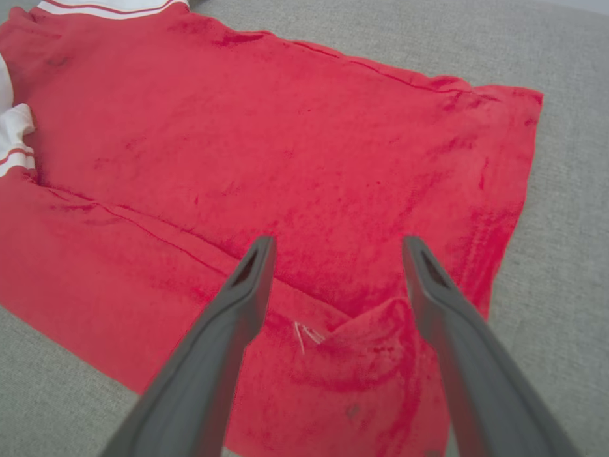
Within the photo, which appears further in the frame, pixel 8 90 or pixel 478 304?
pixel 8 90

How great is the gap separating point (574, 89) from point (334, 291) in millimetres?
217

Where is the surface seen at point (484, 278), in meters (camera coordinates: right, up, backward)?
(0.090, -0.025, -0.151)

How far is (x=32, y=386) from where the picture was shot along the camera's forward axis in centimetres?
17.8

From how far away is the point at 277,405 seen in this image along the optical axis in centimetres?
15.1

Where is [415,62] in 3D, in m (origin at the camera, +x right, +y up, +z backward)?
(0.080, 0.121, -0.224)

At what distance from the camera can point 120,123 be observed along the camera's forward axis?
0.23m

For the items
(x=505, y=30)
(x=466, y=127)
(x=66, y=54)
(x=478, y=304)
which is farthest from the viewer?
(x=66, y=54)

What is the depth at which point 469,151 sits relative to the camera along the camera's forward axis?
0.18m

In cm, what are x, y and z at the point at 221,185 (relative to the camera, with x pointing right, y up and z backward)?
(-5.0, 2.6, -19.7)

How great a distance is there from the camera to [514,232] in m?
0.16

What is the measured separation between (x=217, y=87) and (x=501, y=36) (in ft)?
0.73

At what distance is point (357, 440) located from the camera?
142 millimetres

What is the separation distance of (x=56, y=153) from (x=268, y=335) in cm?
19.8

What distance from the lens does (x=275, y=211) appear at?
185mm

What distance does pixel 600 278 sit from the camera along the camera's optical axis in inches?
5.83

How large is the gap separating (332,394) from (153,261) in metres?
0.12

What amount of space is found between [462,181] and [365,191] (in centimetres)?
5.7

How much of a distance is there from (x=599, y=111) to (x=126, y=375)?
0.33 m

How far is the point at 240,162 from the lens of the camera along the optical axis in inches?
7.96

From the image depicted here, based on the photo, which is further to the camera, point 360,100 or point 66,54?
point 66,54

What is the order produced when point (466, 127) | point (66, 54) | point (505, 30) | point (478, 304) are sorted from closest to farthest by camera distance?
point (478, 304) → point (466, 127) → point (505, 30) → point (66, 54)
